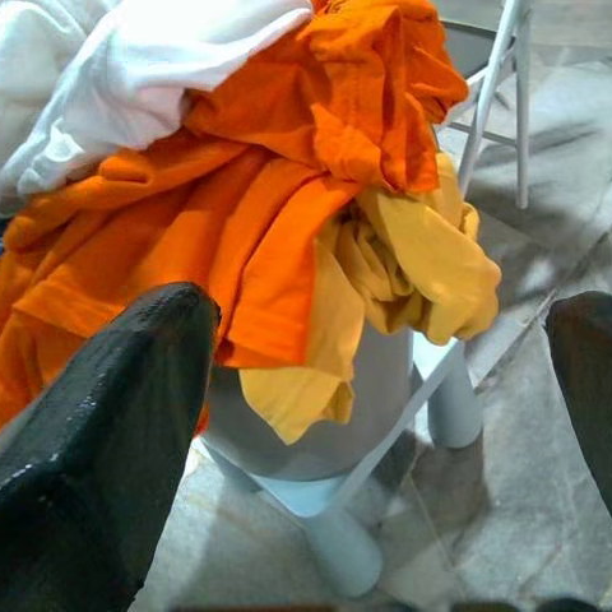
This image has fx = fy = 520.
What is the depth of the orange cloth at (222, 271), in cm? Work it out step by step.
Actual size: about 13.4 cm
Opposite edges: (139, 153), (287, 364)
Size in the image = sqrt((287 - 139)^2 + (364 - 153)^2) = 258 px
Depth = focal length * actual size / size in the image = 520 * 13.4 / 258 = 27.0 cm
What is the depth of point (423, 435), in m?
0.852
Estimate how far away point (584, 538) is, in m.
0.729
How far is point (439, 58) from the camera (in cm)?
32.3
